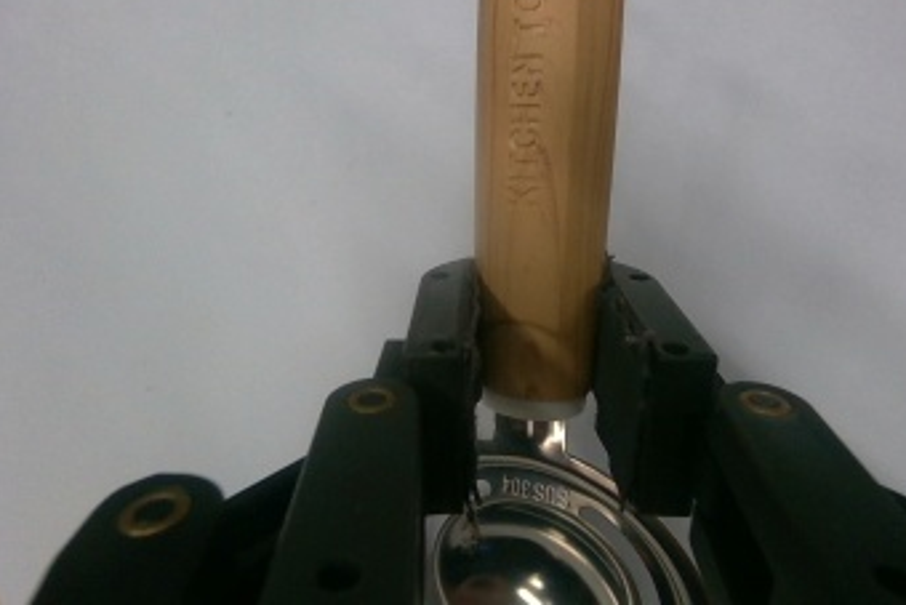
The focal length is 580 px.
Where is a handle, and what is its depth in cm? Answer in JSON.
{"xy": [550, 38], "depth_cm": 8.6}
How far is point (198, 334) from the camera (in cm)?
16.9
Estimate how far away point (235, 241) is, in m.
0.178
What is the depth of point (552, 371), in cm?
9.7
